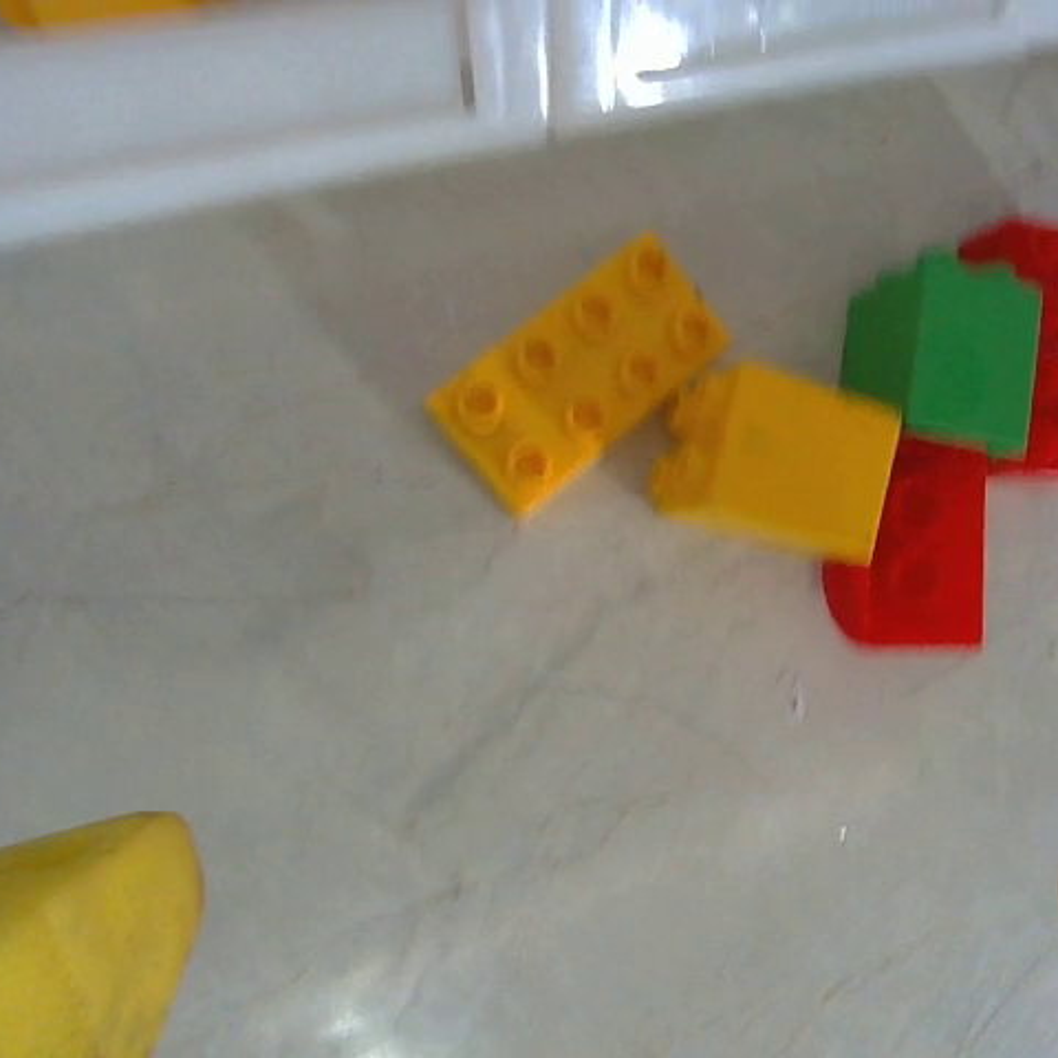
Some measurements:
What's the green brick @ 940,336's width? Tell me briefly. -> Around 4.3 centimeters across.
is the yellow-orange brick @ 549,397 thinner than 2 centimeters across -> no
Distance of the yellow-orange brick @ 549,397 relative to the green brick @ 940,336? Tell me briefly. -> 8.6 centimeters
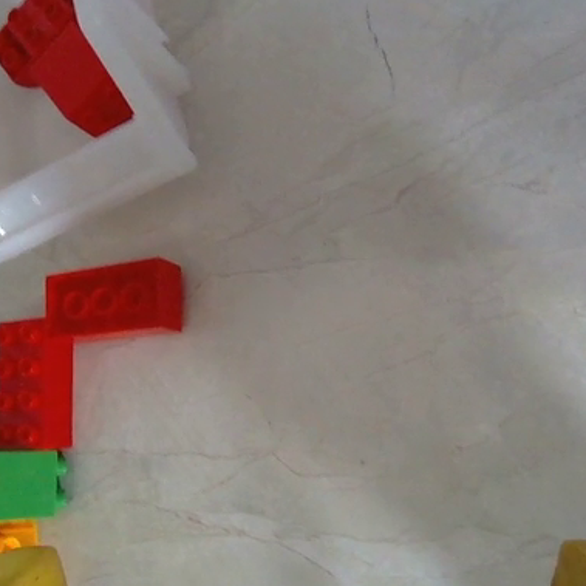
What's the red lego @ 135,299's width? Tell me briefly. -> Around 3.3 centimeters across.
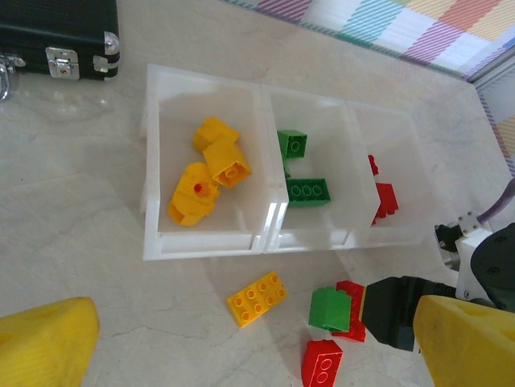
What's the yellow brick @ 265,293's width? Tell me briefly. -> Around 3.1 centimeters across.
